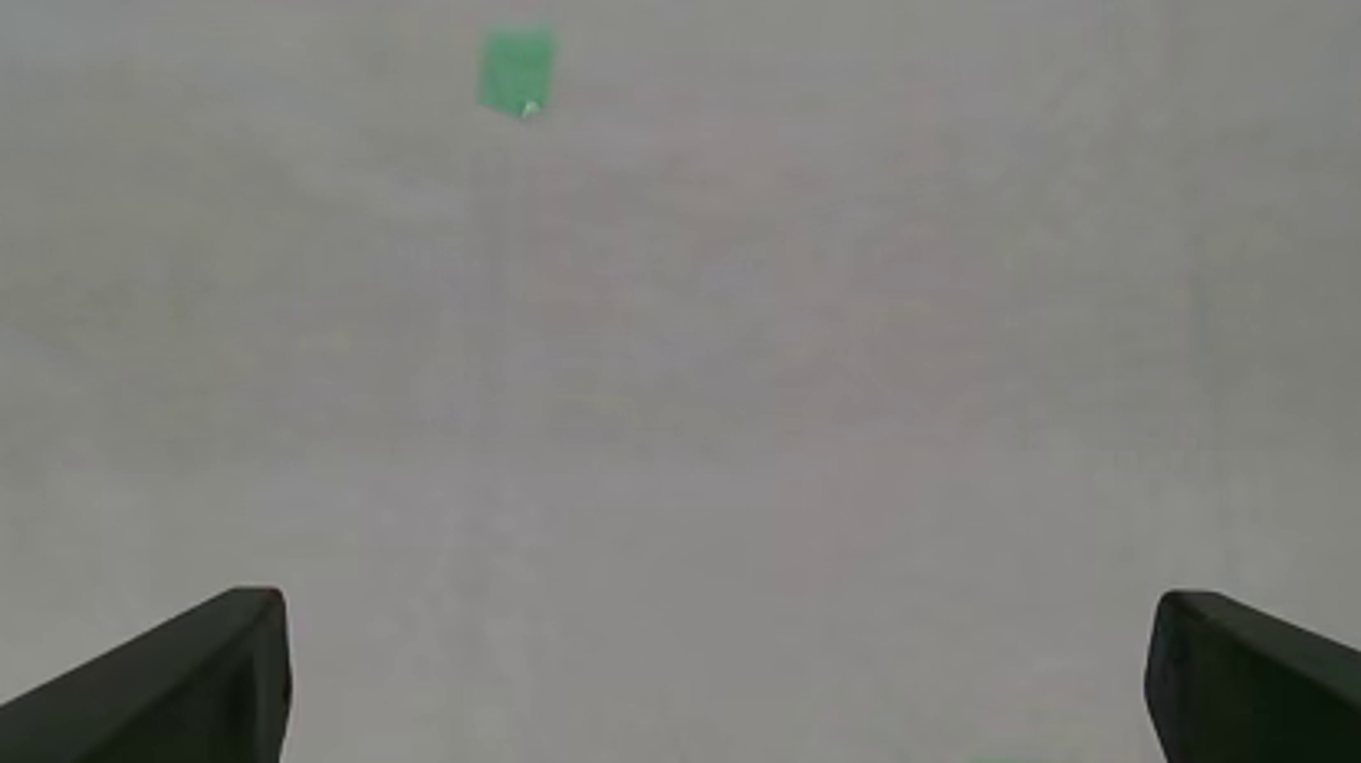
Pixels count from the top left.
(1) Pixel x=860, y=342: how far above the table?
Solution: approx. 0.0 inches
